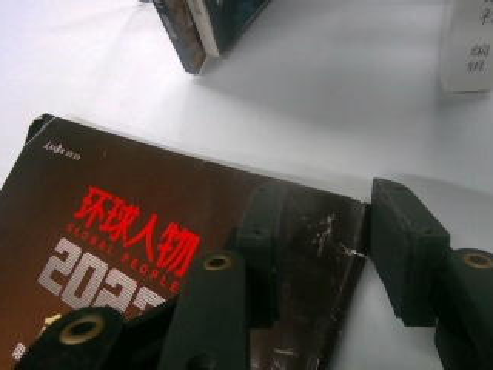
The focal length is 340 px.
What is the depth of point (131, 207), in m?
0.147
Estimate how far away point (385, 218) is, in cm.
8.1
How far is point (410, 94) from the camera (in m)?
0.123
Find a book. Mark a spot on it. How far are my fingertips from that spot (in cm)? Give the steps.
Where the fingertips would meet: pixel (325, 205), depth ≈ 11.2 cm
Book: pixel (188, 42), depth ≈ 14.8 cm
Forward = object depth − fingertip depth = 14.8 − 11.2 = 3.6 cm
Right of the fingertips ≈ -5.8 cm
Down from the fingertips ≈ -7.0 cm
Total distance = √(forward² + right² + down²) = √(3.6² + (-5.8)² + (-7.0)²) = 9.8 cm
